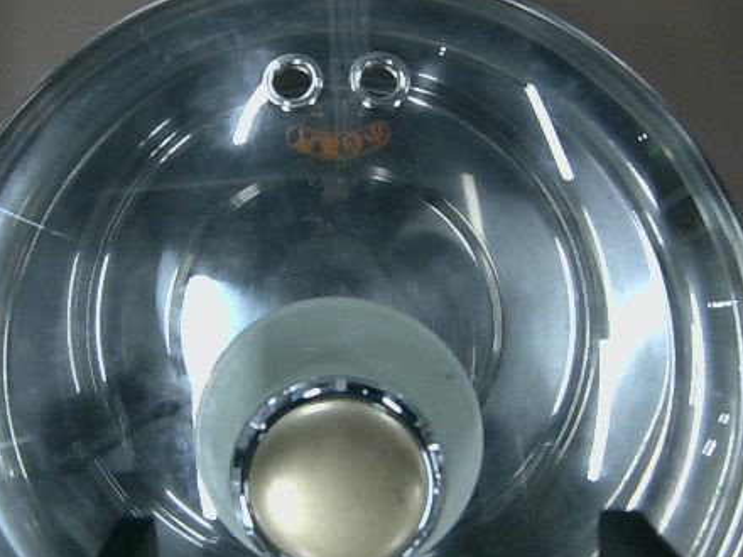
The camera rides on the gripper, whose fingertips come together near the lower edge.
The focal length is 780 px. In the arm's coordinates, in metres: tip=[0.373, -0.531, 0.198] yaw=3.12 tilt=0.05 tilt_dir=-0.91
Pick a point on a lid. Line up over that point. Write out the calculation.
Lid: pixel (372, 135)
Spot straight below the gripper: (373, 541)
Gap right in the picture: about 0.005 m
Gap up in the picture: about 0.093 m
Picture right, in the arm's axes = (cos(yaw), sin(yaw)) = (cos(3.12), sin(3.12)) = (-1.000, 0.022)
Picture up, in the arm's axes = (-sin(yaw), cos(yaw)) = (-0.022, -1.000)
Move = gap right * picture right + gap up * picture up = 0.005 * (-1.000, 0.022) + 0.093 * (-0.022, -1.000) = (-0.007, -0.093) m
Goal = tip + move = (0.373, -0.531) + (-0.007, -0.093) = (0.366, -0.624) m
Distance to move = sqrt((-0.007)^2 + (-0.093)^2) = 0.093 m
Lined up already (within 0.02 m)? 0.093 >= 0.02, so no
